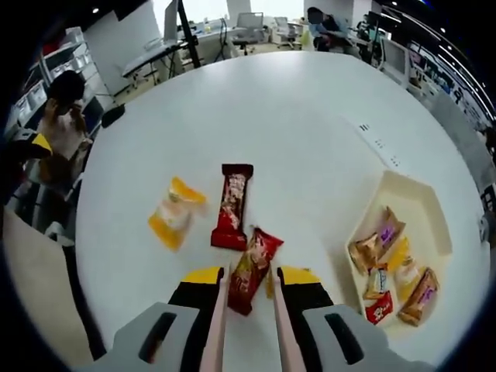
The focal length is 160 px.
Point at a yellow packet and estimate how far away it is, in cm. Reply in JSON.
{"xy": [172, 218], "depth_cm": 16.0}
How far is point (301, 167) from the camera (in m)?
0.198
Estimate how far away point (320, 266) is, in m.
0.143
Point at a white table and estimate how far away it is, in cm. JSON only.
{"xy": [294, 132], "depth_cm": 22.9}
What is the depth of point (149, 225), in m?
0.177
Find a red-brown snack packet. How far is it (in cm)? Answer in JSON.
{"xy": [253, 266], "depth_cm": 14.0}
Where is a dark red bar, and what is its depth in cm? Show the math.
Position in the image: (230, 204)
Endpoints: (228, 248), (235, 164)
Size in the image = sqrt((235 - 228)**2 + (248 - 164)**2) = 84 px
True size ~ 9.4 cm
Distance from the camera = focal length * true size / size in the image = 160 * 9.4 / 84 = 17.9 cm
